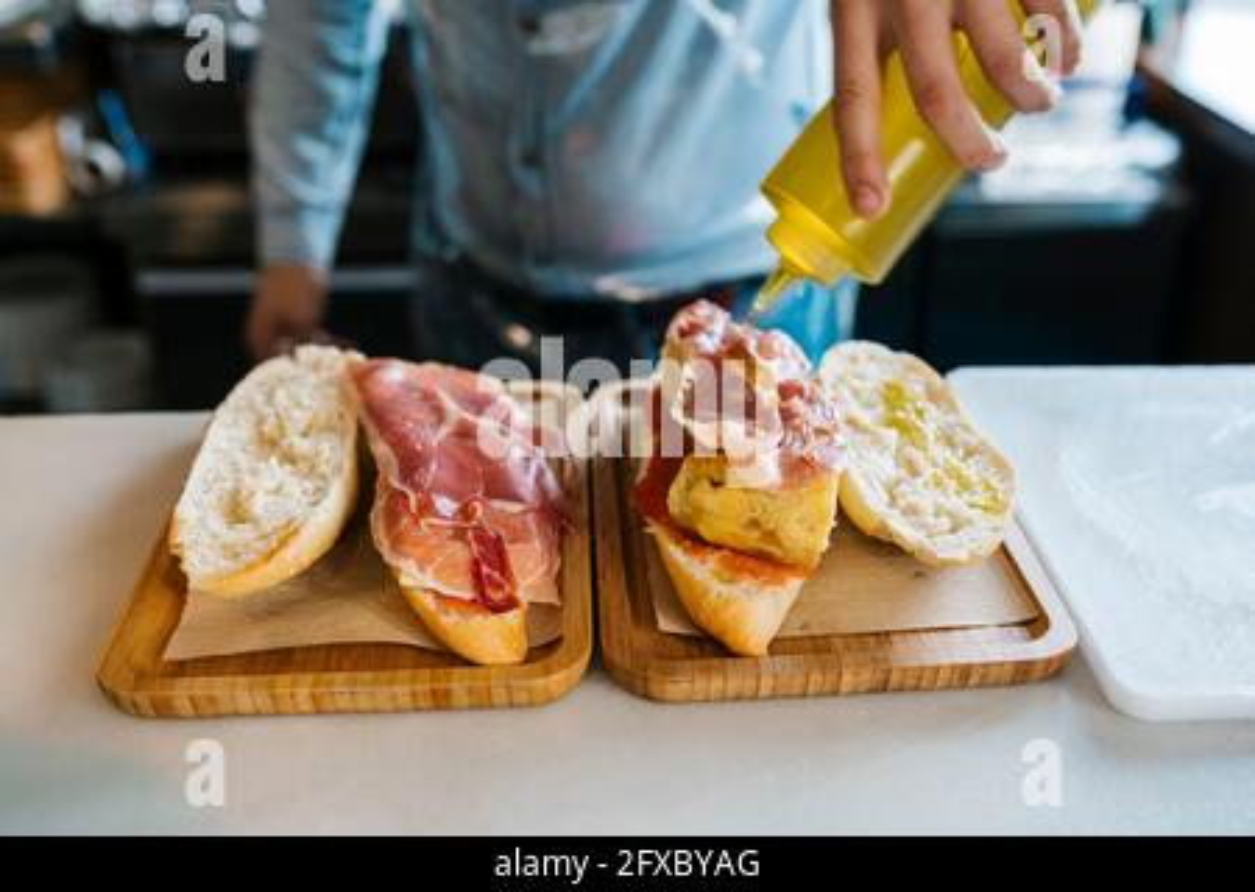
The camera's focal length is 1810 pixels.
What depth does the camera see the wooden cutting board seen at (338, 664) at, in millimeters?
761 mm
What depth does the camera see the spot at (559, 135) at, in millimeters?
1057 mm
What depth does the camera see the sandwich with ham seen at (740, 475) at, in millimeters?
760 mm
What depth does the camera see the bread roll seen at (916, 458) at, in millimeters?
845 mm
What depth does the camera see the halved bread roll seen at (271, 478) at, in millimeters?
833 mm
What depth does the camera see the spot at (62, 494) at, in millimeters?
896 mm
